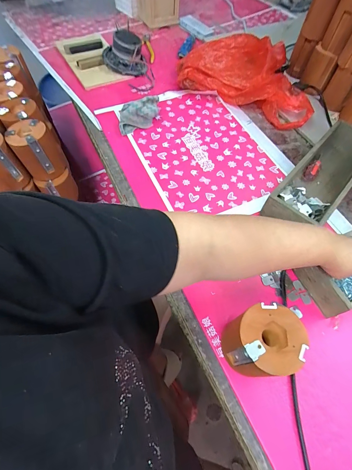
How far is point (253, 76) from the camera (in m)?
0.612
